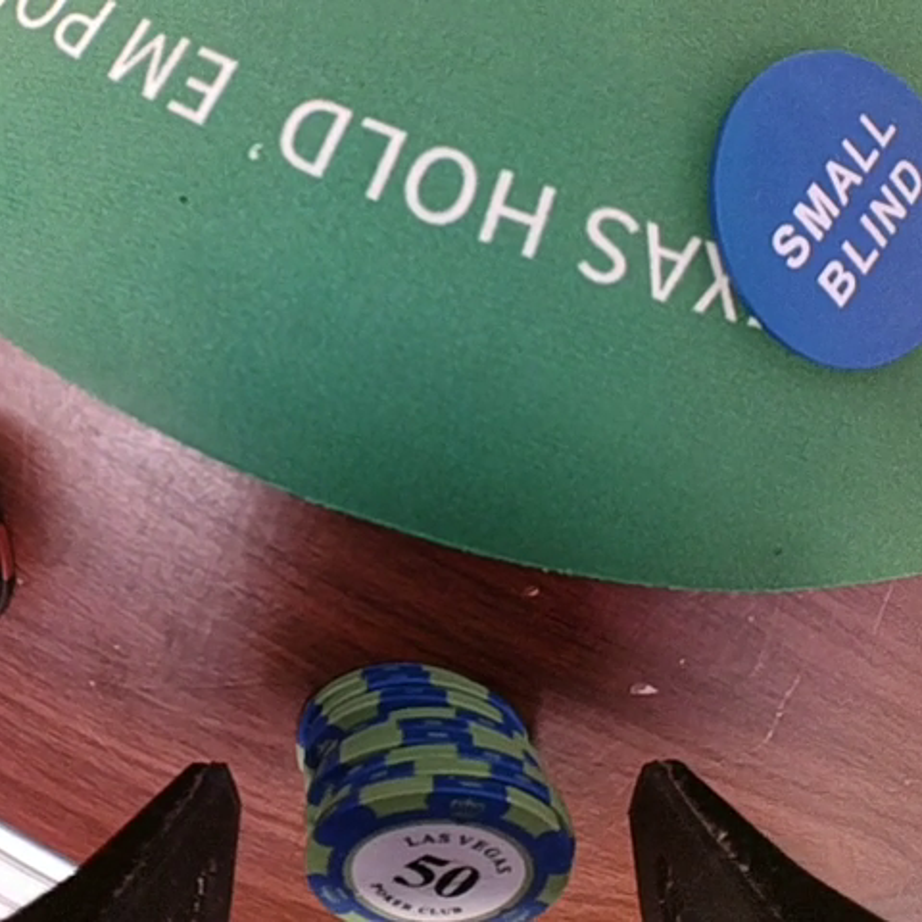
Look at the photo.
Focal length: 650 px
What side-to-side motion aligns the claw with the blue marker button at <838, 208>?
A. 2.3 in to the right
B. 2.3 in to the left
A. 2.3 in to the right
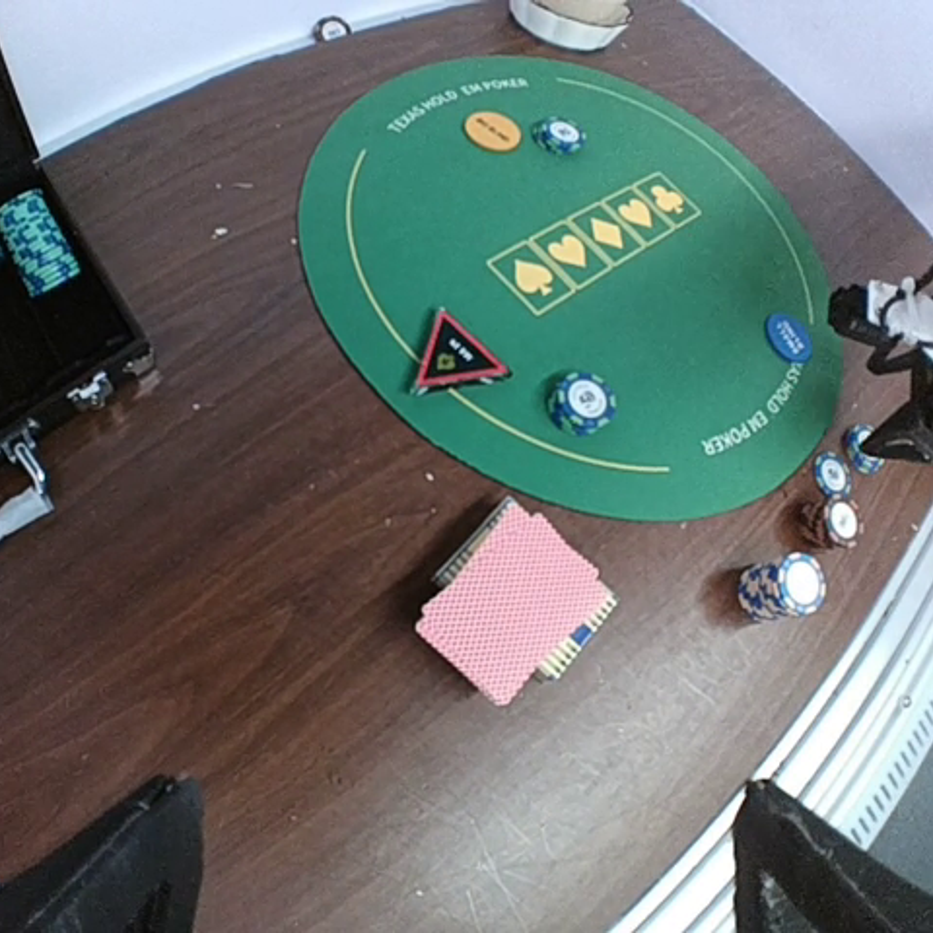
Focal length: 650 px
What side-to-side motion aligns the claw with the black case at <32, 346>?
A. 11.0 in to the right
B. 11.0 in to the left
B. 11.0 in to the left
